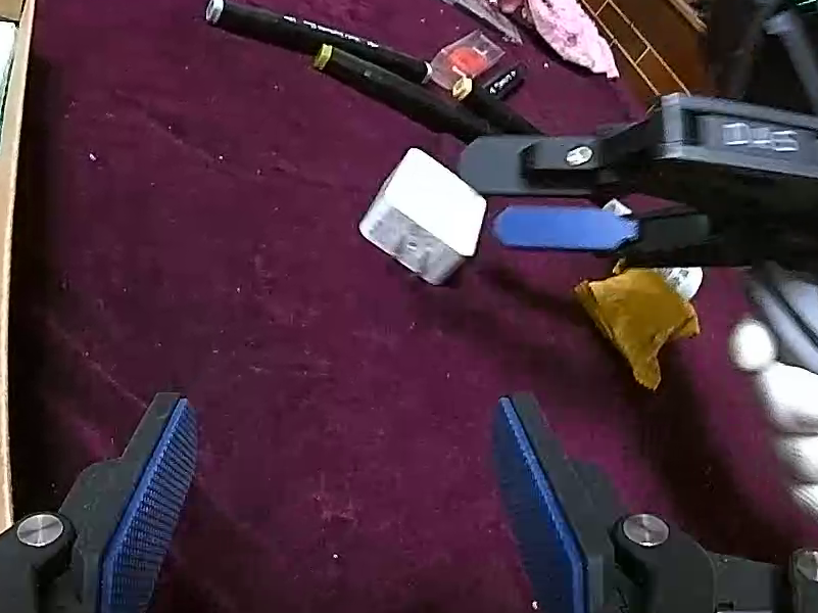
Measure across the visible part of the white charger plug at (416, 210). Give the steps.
Actual size ≈ 4.8 cm
Endpoints: (382, 186), (474, 252)
Size in pixels = √((474 - 382)² + (252 - 186)²) = 113 px
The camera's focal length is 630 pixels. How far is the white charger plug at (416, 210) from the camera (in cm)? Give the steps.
Depth = focal length · actual size / size in pixels = 630 · 4.8 / 113 = 26.8 cm
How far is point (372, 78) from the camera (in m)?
0.344
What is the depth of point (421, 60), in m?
0.420
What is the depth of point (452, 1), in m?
0.527
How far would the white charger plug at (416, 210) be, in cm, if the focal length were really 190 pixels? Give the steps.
Depth = focal length · actual size / size in pixels = 190 · 4.8 / 113 = 8.1 cm
